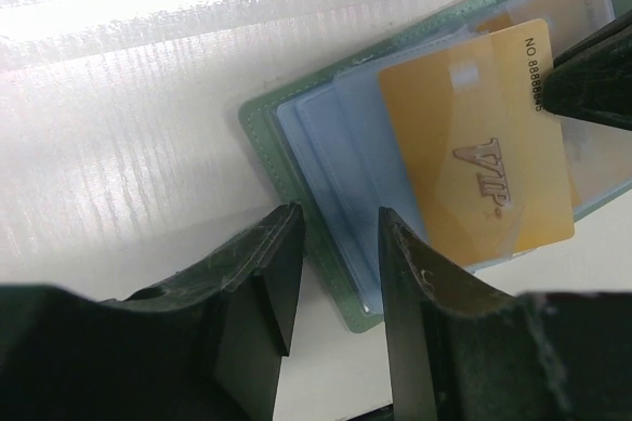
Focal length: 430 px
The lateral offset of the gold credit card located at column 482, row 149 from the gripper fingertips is 5.1 cm to the right.
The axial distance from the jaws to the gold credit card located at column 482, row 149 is 1.8 cm.
